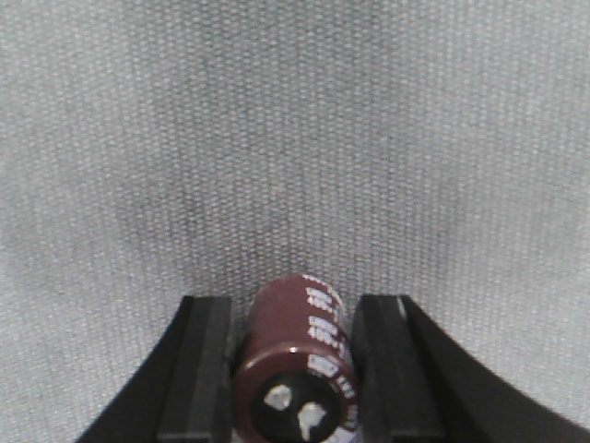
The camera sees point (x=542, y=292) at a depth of 14 centimetres.
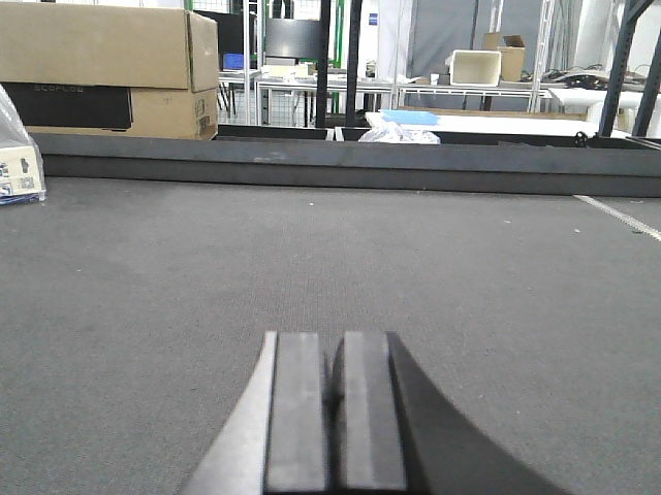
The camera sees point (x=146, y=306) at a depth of 48 centimetres.
